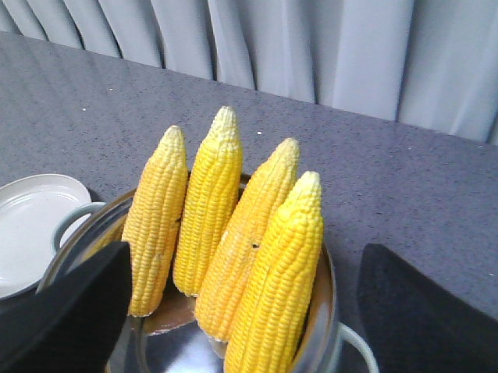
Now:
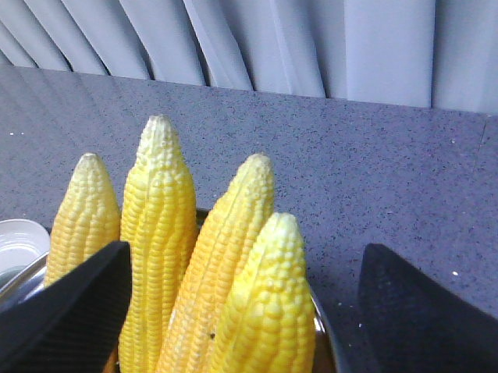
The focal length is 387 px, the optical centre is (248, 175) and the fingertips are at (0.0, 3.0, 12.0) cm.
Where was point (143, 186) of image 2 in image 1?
[214, 151]
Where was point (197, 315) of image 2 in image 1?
[245, 233]
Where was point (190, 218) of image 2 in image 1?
[238, 175]
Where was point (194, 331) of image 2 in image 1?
[242, 242]
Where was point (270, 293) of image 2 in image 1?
[302, 213]
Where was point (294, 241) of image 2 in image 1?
[318, 186]
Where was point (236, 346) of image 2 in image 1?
[280, 241]
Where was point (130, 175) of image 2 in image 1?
[205, 143]
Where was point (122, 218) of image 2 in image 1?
[193, 171]
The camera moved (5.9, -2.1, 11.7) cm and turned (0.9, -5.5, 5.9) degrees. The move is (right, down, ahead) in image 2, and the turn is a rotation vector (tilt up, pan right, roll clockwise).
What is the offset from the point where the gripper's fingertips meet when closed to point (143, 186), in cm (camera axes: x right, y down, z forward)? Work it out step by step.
Same point in image 1: (214, 151)
Lens distortion: small
Without the rotation = (214, 151) rotated by (-0.9, 5.5, -5.9) degrees = (249, 159)
Parallax in x = 249 − 143 = 106 px
Pixels from centre = 249 − 248 = 1 px
Depth = (focal length × move right − pixels from centre × move ahead) ÷ parallax = (387 × 5.9 − 1 × 11.7) ÷ 106 = (2283.3 − 11.7) ÷ 106 = 2271.6 ÷ 106 = 21.4 cm
Right of the camera = (x − centre x) × depth ÷ focal length = (143 − 248) × 21.4 ÷ 387 = -5.8 cm
Down from the camera = (y − centre y) × depth ÷ focal length = (186 − 175) × 21.4 ÷ 387 = 0.6 cm
From the fingertips = (right, down, depth) − fingertips = (-5.8, 0.6, 21.4) − (0.0, 3.0, 12.0) = (-5.8, -2.4, 9.4) cm
Between the fingers? no
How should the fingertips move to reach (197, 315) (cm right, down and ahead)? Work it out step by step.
Same point in image 1: (245, 233)
Lens distortion: small
Without the rotation = (245, 233) rotated by (-0.9, 5.5, -5.9) degrees = (289, 238)
Parallax in x = 289 − 197 = 92 px
Pixels from centre = 289 − 248 = 41 px
Depth = (focal length × move right − pixels from centre × move ahead) ÷ parallax = (387 × 5.9 − 41 × 11.7) ÷ 92 = (2283.3 − 479.7) ÷ 92 = 1803.6 ÷ 92 = 19.6 cm
Right of the camera = (x − centre x) × depth ÷ focal length = (197 − 248) × 19.6 ÷ 387 = -2.6 cm
Down from the camera = (y − centre y) × depth ÷ focal length = (315 − 175) × 19.6 ÷ 387 = 7.1 cm
From the fingertips = (right, down, depth) − fingertips = (-2.6, 7.1, 19.6) − (0.0, 3.0, 12.0) = (-2.6, 4.1, 7.6) cm
Between the fingers? no
